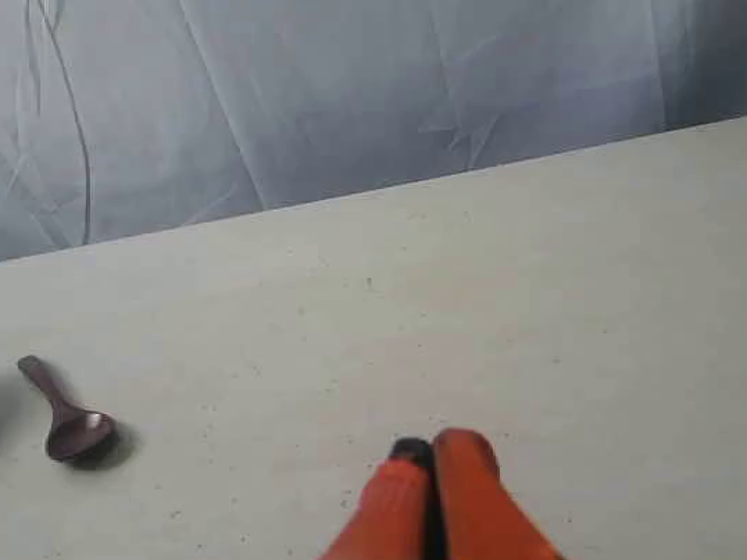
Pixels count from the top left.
The wooden spoon lies ahead of the gripper tips, along the gripper axis, by 288mm.
The lateral shift required before the jaws line up with the wooden spoon is 222mm left.
